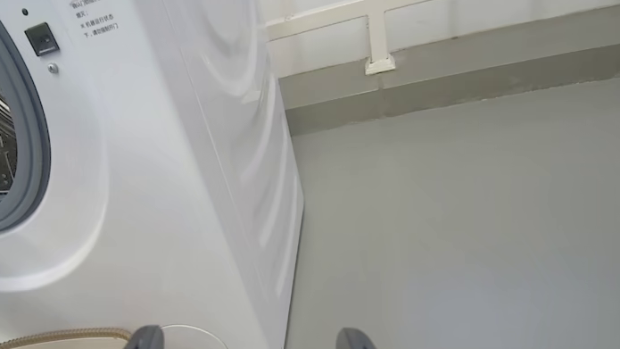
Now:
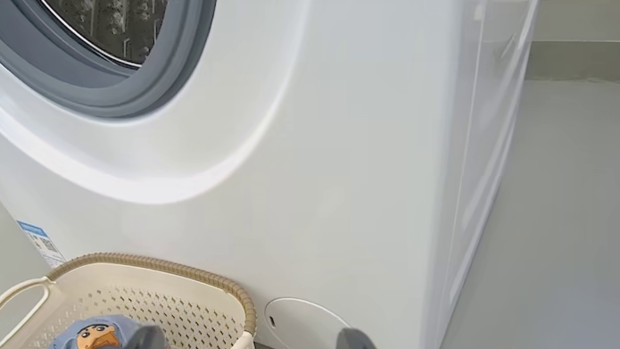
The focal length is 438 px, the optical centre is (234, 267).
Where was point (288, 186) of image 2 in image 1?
[131, 247]
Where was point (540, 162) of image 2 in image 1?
[327, 188]
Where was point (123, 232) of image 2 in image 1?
[20, 319]
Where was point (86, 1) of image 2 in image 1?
out of view
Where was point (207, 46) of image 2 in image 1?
[51, 172]
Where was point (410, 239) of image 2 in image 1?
[214, 259]
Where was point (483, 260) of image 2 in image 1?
[302, 266]
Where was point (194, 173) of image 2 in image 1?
[65, 256]
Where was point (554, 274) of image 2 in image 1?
[348, 262]
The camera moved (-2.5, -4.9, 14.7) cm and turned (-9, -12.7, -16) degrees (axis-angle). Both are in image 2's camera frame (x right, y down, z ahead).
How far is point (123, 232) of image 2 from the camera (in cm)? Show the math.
Same point in image 1: (20, 319)
Lens distortion: small
Corrected for the turn = (20, 319) rotated by (9, 12.7, 16) degrees = (132, 206)
Shift in y = 206 - 232 = -26 px
Pixels from centre = 206 - 267 = -61 px
Depth = (focal length * move down - pixels from centre * move ahead) / shift = (438 * (-4.9) - (-61) * 14.7) / (-26) = (-2146.2 - (-896.7)) / (-26) = -1249.5 / (-26) = 48.1 cm
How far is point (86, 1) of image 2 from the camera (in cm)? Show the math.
Same point in image 1: out of view, so can't triangulate
Depth: about 44.7 cm
